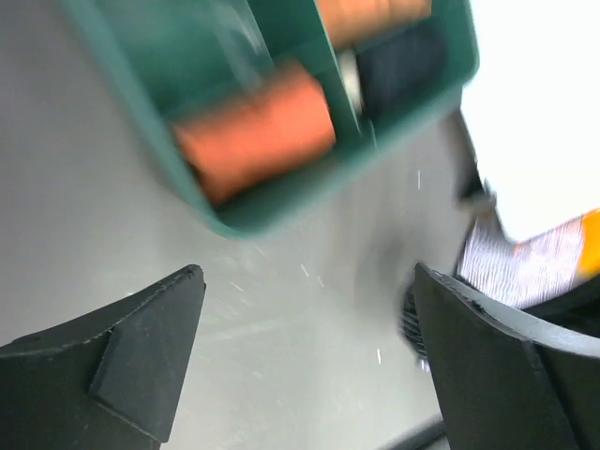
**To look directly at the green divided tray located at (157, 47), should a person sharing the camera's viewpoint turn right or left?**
left

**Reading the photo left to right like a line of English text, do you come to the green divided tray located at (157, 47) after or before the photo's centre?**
before

